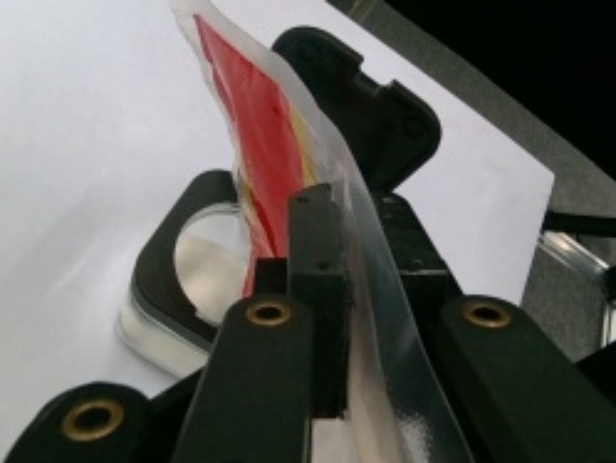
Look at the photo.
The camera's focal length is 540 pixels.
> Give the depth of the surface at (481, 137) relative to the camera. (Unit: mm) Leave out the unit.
445
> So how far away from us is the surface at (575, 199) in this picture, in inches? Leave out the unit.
57.5
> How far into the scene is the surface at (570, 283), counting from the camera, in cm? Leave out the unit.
136.5
